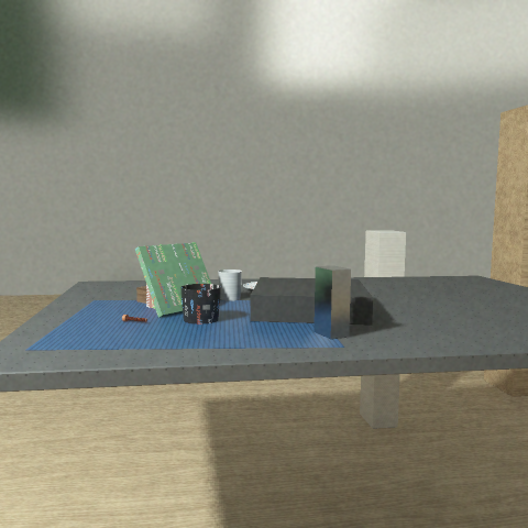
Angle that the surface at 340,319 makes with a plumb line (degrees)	0
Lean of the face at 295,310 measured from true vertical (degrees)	0
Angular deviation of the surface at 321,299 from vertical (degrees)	0
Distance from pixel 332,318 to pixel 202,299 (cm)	27.0
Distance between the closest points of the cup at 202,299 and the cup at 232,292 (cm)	17.9
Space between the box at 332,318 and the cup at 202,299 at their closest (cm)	20.6
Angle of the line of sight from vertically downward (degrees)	83
